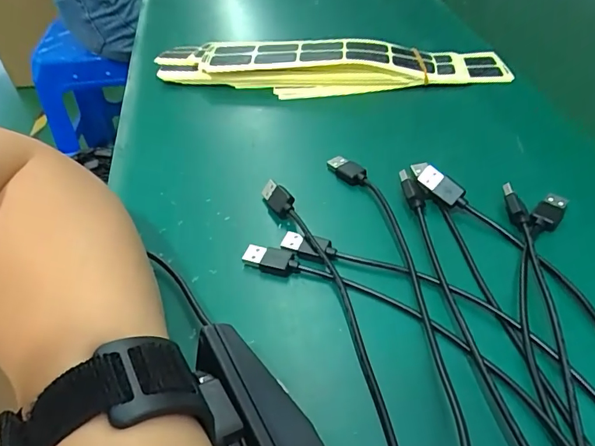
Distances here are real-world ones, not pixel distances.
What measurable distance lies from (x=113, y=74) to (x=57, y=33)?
0.656ft

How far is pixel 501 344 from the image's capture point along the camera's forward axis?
228 millimetres

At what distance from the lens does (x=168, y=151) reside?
368 millimetres

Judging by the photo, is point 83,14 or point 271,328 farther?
point 83,14

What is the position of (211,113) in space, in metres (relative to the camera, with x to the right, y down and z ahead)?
(-0.076, -0.097, 0.402)

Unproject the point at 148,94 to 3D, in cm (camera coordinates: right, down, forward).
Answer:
(-13.5, -11.7, 41.6)

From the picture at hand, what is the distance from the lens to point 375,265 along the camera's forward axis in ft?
0.850

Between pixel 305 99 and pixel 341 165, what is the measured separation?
104 millimetres

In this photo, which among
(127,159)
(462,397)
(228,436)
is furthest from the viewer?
(127,159)

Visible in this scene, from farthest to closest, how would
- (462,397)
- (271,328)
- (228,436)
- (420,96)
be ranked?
(420,96) → (271,328) → (462,397) → (228,436)

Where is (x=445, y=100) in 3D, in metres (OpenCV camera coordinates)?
(0.124, -0.103, 0.383)

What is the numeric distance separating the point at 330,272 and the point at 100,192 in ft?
0.429

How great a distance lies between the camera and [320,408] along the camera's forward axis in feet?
0.671

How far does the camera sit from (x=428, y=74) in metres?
0.392

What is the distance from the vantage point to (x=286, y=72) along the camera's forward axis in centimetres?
39.8

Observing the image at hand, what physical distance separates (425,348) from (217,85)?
0.292m

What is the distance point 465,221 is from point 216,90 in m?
0.247

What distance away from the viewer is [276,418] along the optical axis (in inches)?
7.06

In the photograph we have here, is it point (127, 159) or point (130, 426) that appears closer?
point (130, 426)

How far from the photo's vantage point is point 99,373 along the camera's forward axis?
0.143 metres

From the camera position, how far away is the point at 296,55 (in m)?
0.400

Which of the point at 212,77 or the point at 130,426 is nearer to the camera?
the point at 130,426

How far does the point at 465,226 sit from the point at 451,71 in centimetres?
18.4
